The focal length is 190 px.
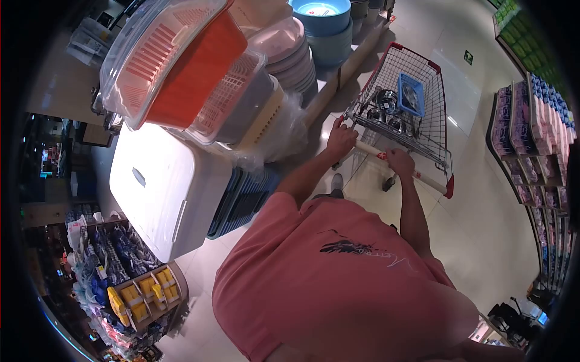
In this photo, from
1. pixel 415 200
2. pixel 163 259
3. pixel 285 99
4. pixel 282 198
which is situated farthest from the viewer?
pixel 285 99

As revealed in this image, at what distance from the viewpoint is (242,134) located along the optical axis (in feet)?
1.985

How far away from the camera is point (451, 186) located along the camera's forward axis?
1.715 ft

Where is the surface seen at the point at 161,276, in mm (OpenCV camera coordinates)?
(-1615, 1075, 1528)

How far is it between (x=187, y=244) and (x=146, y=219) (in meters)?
0.199

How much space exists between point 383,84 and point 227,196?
3.822ft

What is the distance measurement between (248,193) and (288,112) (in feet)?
1.389

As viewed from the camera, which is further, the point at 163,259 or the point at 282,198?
the point at 163,259

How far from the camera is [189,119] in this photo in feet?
1.128

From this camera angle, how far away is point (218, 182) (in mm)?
658

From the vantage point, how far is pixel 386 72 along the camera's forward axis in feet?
3.242

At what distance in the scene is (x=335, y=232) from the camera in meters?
0.340

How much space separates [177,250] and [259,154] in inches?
19.64

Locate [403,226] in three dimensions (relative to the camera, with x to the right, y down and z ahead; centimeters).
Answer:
(28.6, 11.4, 44.2)

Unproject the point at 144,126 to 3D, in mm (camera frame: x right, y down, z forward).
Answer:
(-617, -233, 517)

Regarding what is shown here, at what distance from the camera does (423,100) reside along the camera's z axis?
0.902 m

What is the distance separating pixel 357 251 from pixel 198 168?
461 mm

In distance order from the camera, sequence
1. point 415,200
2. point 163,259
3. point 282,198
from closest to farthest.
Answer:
point 282,198
point 415,200
point 163,259

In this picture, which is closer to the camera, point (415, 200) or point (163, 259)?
point (415, 200)

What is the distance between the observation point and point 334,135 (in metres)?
0.559

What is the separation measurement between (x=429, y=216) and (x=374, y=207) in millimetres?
576

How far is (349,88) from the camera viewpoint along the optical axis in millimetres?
1477
